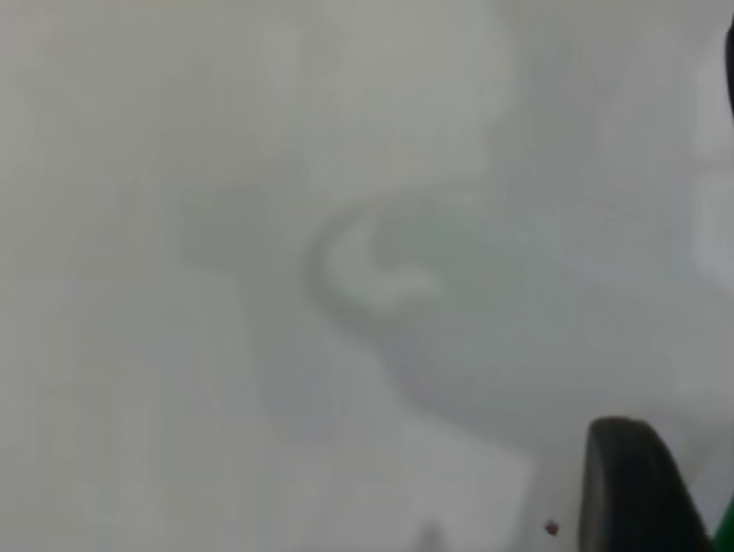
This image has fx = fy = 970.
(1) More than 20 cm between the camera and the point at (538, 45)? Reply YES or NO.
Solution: YES
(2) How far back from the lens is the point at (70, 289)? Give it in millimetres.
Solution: 329 mm
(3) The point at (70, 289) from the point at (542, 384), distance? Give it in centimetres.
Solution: 16.0 cm
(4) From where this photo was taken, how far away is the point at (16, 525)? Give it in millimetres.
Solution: 302 mm
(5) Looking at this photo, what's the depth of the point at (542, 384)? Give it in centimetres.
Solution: 31.7 cm
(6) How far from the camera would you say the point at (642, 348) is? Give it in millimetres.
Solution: 321 mm
